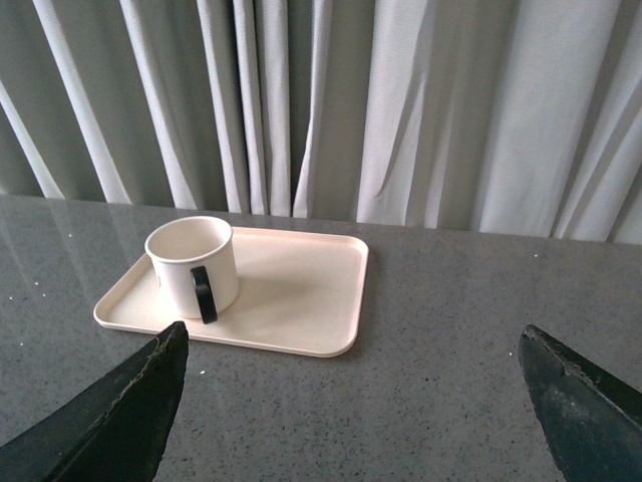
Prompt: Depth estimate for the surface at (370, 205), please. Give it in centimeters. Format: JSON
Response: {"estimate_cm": 61.7}

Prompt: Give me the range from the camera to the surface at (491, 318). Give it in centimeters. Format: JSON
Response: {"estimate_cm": 45.3}

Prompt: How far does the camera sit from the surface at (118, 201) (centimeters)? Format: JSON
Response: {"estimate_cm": 72.1}

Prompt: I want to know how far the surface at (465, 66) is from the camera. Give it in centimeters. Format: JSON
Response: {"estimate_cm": 48.9}

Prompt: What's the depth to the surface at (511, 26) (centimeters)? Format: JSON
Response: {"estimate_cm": 47.0}

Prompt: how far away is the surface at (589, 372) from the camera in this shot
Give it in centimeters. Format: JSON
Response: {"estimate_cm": 8.0}

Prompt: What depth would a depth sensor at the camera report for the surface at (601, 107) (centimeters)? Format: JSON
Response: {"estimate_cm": 47.5}

